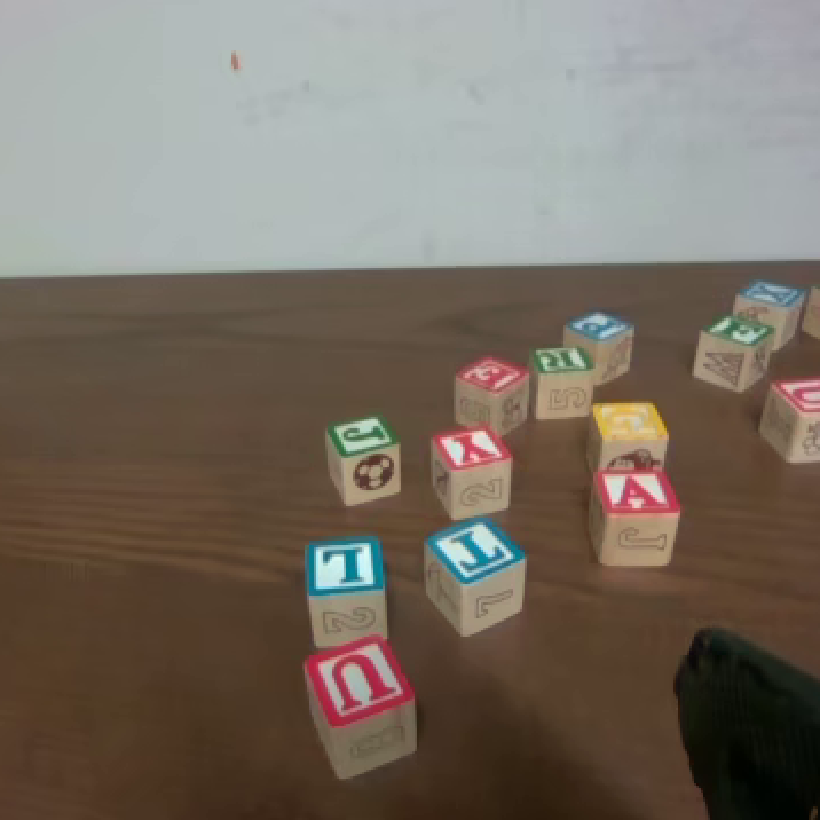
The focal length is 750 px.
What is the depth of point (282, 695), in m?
0.283
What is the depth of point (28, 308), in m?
0.627
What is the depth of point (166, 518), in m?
0.378
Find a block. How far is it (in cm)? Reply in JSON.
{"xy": [475, 566], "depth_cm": 28.7}
